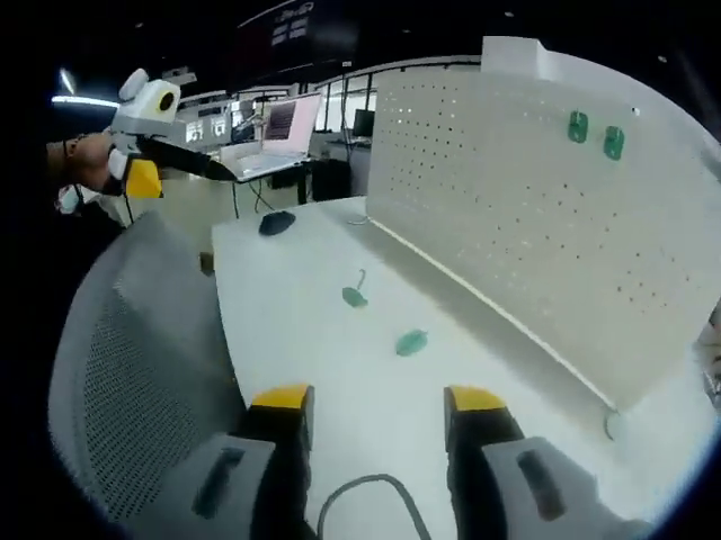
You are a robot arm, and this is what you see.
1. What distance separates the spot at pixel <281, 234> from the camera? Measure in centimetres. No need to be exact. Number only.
49
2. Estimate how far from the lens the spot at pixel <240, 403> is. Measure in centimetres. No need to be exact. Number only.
20
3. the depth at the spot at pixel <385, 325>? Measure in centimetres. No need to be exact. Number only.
32
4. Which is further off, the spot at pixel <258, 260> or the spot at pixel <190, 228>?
spot at pixel <190, 228>
